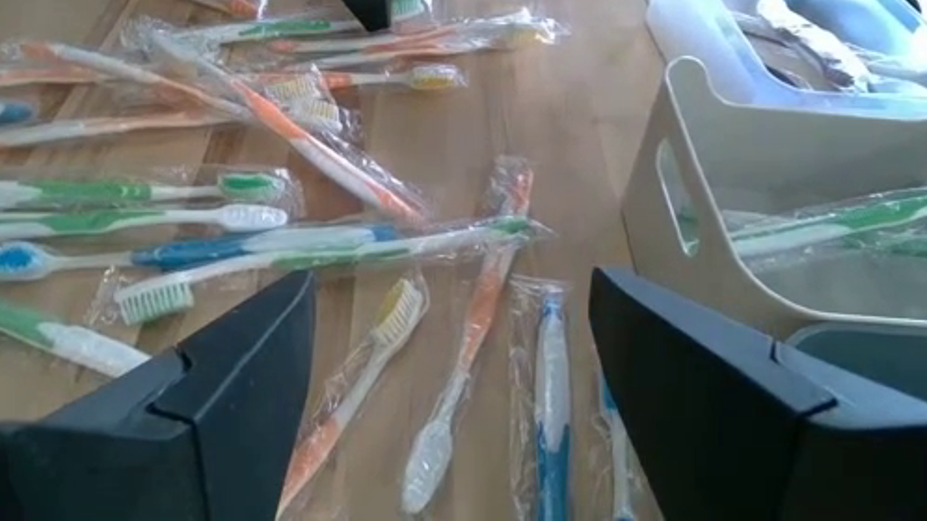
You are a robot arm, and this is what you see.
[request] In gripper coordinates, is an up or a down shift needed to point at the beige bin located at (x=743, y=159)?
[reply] down
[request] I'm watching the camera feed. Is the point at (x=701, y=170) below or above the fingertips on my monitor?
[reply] above
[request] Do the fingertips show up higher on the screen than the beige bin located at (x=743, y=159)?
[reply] no
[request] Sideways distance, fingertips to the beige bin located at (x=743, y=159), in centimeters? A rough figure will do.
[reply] right: 17 centimeters
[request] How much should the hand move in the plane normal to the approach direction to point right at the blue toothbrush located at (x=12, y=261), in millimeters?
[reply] left: 177 millimeters, then down: 62 millimeters
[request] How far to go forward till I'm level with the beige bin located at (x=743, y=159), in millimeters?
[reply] 207 millimeters
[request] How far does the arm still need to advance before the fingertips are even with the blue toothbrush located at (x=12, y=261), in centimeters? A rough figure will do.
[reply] 13 centimeters
